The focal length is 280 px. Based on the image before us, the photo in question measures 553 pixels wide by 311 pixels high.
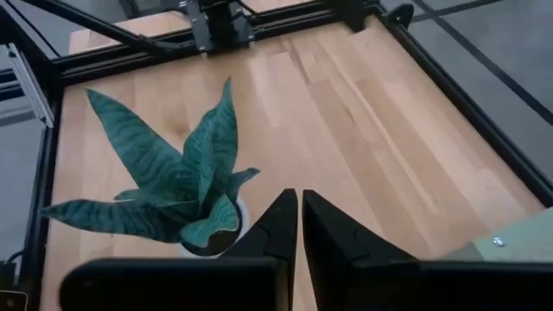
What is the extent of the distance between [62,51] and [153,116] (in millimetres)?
290

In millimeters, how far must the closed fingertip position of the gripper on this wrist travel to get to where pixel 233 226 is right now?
78

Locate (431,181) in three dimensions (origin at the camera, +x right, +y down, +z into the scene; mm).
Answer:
(245, 44, 438)

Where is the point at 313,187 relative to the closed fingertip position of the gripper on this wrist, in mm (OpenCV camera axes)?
(49, 34, 332)

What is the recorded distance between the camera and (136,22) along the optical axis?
67.8cm

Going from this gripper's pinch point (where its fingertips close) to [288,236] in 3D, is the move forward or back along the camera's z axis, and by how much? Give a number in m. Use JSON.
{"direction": "back", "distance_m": 0.040}

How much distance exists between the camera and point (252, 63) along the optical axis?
0.595m

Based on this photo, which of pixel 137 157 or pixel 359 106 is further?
pixel 359 106

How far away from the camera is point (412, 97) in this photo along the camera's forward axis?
53.0cm

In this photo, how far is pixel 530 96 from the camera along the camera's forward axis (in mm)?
1612

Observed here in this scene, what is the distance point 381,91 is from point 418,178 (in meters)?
0.189

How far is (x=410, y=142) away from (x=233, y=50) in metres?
0.409

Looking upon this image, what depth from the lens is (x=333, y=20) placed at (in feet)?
2.148

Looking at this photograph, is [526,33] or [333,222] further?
[526,33]

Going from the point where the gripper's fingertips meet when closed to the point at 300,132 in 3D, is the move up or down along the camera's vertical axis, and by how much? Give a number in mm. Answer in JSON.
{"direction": "up", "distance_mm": 56}

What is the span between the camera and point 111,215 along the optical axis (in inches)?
9.34

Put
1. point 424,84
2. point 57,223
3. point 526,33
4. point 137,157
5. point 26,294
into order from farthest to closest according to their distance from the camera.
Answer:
point 526,33, point 424,84, point 57,223, point 26,294, point 137,157

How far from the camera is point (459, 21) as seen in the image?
1991mm

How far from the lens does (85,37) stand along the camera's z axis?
0.654m

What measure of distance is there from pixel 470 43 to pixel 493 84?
375 millimetres

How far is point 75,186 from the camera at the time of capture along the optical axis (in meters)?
0.457

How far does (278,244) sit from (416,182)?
1.426 feet

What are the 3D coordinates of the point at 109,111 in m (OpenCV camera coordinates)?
(-0.147, -0.037, 0.247)

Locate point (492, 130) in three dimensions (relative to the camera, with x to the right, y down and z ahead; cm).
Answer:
(36.3, -3.8, 46.4)

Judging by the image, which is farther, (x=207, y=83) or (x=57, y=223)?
(x=207, y=83)

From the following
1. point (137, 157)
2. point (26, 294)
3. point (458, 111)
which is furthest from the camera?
point (458, 111)

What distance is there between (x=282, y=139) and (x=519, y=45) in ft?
7.233
